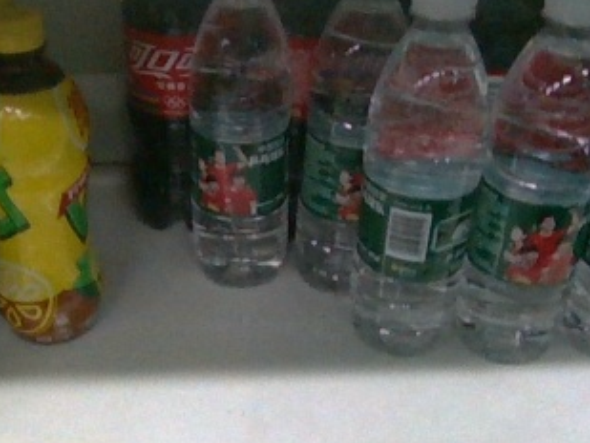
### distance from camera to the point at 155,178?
The camera is 54.5 cm from the point at 155,178.

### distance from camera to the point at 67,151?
The camera is 39.8 cm from the point at 67,151.

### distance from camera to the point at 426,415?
The camera is 44.1 cm from the point at 426,415.

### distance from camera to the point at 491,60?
The camera is 43.1 cm from the point at 491,60.

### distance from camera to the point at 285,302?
The camera is 51.7 cm from the point at 285,302.

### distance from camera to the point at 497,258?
The camera is 44.2 cm from the point at 497,258.

